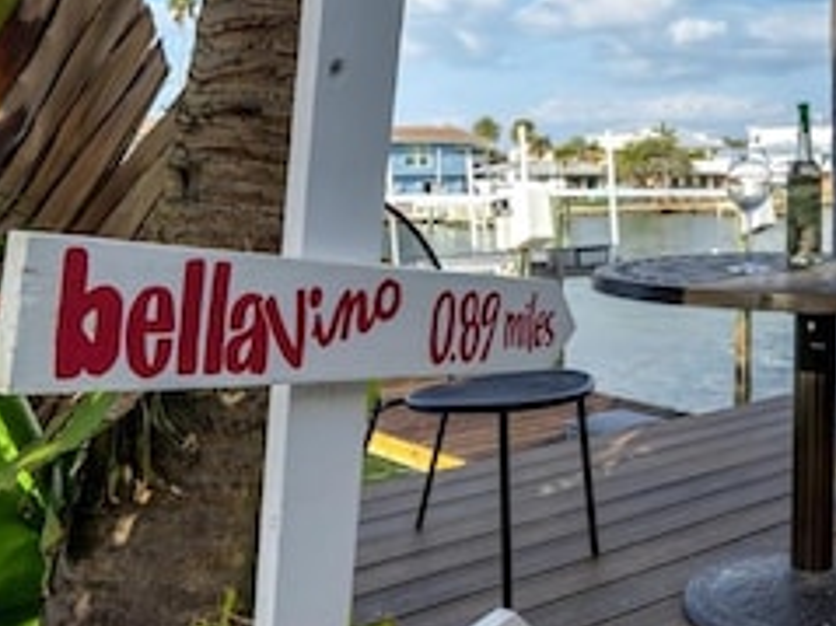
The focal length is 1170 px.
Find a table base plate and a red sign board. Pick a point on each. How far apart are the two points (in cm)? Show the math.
Table base plate: pixel (813, 610), depth: about 267.3 cm
Red sign board: pixel (253, 316), depth: about 108.2 cm
Offset in the image plane: about 112.0 cm
Depth offset = 267.3 - 108.2 = 159.1 cm
Straight-line distance = sqrt(offset in the image plane^2 + depth offset^2) = sqrt(112.0^2 + 159.1^2) = 194.6 cm
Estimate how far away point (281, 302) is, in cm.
110.5
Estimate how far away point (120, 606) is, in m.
1.484
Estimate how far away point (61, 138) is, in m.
1.882
